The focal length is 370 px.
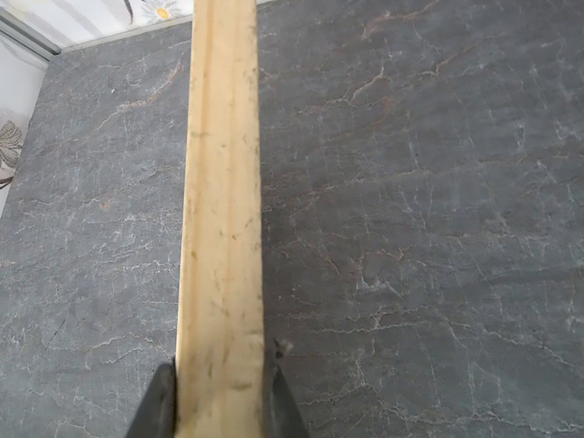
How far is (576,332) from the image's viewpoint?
29.6 cm

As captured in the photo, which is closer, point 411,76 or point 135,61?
point 411,76

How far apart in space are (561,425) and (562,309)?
68 millimetres

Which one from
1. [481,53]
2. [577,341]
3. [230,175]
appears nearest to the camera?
[230,175]

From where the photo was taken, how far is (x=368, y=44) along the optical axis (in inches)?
15.25

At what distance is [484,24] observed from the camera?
35.3 centimetres

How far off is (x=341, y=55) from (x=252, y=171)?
340mm

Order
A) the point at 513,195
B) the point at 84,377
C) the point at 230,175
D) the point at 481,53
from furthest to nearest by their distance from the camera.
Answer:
the point at 84,377 > the point at 481,53 > the point at 513,195 > the point at 230,175

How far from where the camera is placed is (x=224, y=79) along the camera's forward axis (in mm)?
104

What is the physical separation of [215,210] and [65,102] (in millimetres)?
650

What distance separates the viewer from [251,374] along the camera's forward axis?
0.292 ft

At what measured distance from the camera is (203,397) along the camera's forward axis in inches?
3.36

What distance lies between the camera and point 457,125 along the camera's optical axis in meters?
0.343

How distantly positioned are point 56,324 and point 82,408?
115 mm

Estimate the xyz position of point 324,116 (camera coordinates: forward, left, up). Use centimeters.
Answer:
(38.7, -3.1, 10.0)

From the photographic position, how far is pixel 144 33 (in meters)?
0.533

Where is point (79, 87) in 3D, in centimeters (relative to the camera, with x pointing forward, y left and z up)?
(57.4, 37.4, 21.8)

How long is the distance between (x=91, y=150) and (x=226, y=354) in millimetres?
547

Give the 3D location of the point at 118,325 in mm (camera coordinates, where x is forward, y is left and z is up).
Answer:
(438, 216, -124)

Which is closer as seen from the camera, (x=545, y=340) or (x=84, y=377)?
(x=545, y=340)

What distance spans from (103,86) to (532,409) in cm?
61.8

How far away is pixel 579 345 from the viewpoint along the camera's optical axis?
295mm

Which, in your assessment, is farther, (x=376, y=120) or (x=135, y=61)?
(x=135, y=61)
